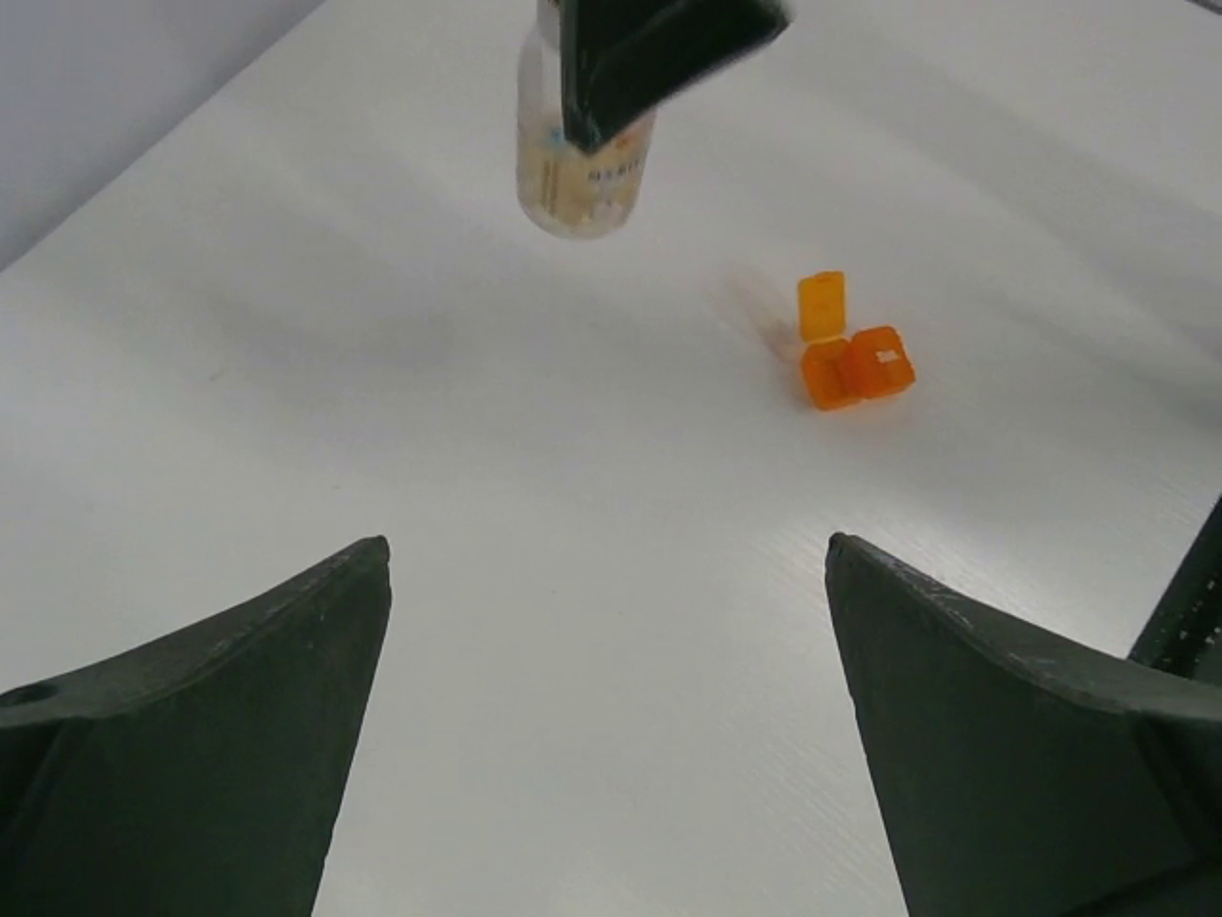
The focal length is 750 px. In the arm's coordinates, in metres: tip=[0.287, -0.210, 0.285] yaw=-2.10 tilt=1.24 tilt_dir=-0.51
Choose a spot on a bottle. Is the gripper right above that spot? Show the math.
Bottle: at (579, 195)
Going straight down, the gripper lands at: (639, 674)
Gap right in the picture: about -0.016 m
Gap up in the picture: about 0.161 m
Picture right, in the arm's axes = (cos(yaw), sin(yaw)) = (cos(-2.10), sin(-2.10)) = (-0.505, -0.863)
Picture up, in the arm's axes = (-sin(yaw), cos(yaw)) = (0.863, -0.505)
Move = gap right * picture right + gap up * picture up = -0.016 * (-0.505, -0.863) + 0.161 * (0.863, -0.505) = (0.147, -0.067) m
New position = tip + move = (0.287, -0.210) + (0.147, -0.067) = (0.434, -0.277) m
Distance to move = sqrt(0.147^2 + (-0.067)^2) = 0.162 m
Lined up (within 0.02 m)? 0.162 >= 0.02, so no
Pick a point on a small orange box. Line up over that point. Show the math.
Small orange box: at (881, 371)
Going straight down, the gripper lands at: (639, 674)
Gap right in the picture: about 0.146 m
Gap up in the picture: about 0.169 m
Picture right, in the arm's axes = (cos(yaw), sin(yaw)) = (cos(-2.10), sin(-2.10)) = (-0.505, -0.863)
Picture up, in the arm's axes = (-sin(yaw), cos(yaw)) = (0.863, -0.505)
Move = gap right * picture right + gap up * picture up = 0.146 * (-0.505, -0.863) + 0.169 * (0.863, -0.505) = (0.072, -0.211) m
New position = tip + move = (0.287, -0.210) + (0.072, -0.211) = (0.359, -0.421) m
Distance to move = sqrt(0.072^2 + (-0.211)^2) = 0.223 m
Lined up to begin with (within 0.02 m)? 0.223 >= 0.02, so no
